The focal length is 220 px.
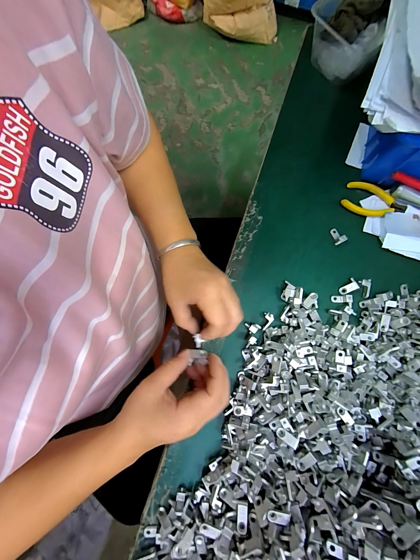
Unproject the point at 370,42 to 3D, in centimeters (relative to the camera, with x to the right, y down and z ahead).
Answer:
(22.3, -32.9, 30.2)

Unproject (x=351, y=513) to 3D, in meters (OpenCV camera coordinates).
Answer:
(0.125, 0.206, 0.193)

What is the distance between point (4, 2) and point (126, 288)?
17.7cm

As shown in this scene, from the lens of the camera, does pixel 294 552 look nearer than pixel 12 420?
No

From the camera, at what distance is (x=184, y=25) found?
140.6 centimetres

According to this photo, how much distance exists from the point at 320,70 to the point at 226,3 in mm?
1498

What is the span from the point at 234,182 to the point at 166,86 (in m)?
0.764

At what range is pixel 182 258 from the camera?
242 mm

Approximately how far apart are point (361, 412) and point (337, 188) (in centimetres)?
29.3

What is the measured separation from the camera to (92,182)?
15.9 cm

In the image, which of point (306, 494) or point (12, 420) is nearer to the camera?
point (12, 420)

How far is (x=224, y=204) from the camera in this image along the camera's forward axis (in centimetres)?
109.2

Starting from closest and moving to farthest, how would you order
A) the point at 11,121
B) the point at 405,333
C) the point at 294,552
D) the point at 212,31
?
the point at 11,121 < the point at 294,552 < the point at 405,333 < the point at 212,31

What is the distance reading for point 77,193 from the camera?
0.496 ft

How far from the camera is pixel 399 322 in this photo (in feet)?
0.868

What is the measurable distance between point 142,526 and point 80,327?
0.832ft

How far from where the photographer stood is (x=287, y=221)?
0.312 m

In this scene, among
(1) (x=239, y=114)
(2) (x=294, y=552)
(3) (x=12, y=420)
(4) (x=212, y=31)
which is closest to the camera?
(3) (x=12, y=420)

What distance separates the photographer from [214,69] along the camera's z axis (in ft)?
4.166

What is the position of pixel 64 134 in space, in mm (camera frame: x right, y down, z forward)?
(-88, -88, 132)

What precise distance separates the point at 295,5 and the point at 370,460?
206.7 centimetres

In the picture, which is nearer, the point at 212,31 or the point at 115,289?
the point at 115,289

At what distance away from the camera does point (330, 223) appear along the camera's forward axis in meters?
0.309
